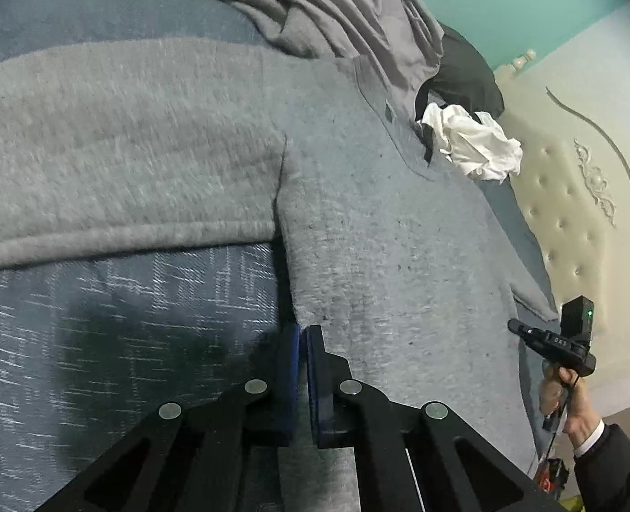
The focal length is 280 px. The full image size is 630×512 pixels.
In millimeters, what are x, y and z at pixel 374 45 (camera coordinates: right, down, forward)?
(90, -301, 309)

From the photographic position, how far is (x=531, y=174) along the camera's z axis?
85.3 centimetres

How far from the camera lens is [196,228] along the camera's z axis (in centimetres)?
12.1

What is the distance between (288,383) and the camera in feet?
0.27

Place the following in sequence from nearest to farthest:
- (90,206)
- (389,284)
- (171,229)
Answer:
(90,206) → (171,229) → (389,284)

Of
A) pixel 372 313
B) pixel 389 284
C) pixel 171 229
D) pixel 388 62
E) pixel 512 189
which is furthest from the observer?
pixel 512 189

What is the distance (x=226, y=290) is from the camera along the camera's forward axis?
13.4cm

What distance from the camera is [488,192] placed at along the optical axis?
25.97 inches

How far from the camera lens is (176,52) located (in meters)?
0.14

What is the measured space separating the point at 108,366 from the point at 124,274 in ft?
0.14

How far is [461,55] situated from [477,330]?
972 millimetres

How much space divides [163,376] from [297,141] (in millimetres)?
162

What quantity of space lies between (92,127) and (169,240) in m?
0.08

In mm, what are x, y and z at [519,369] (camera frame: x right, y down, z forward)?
(340, 185, 338)

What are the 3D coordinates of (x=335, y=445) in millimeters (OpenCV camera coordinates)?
(6, 50, 61)

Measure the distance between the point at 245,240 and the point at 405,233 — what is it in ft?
0.48

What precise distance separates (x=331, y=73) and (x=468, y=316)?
31.5 centimetres

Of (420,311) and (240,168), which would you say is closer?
(240,168)

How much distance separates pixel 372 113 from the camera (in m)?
0.28

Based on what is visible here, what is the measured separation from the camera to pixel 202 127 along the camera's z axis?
0.430ft

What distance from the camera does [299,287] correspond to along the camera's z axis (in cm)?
14.4

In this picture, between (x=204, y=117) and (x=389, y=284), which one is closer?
(x=204, y=117)

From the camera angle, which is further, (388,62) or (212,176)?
(388,62)
